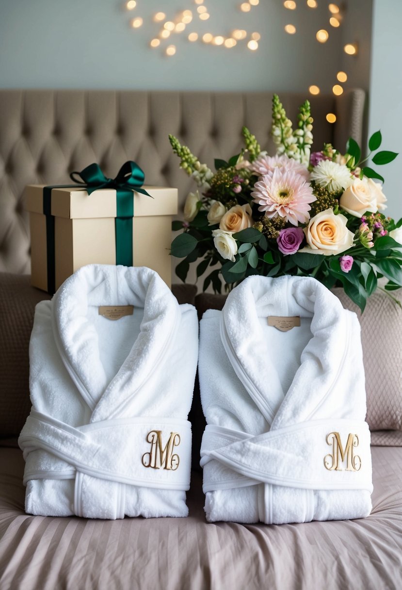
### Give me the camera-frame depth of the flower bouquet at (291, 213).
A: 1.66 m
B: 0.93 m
A: 1.66 m

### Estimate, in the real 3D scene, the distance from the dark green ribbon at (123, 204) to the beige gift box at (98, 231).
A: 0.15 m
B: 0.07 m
B: 0.07 m

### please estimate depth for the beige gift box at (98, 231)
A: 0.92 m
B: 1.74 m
B: 1.74 m

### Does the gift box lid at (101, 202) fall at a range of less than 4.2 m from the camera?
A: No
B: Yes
B: Yes

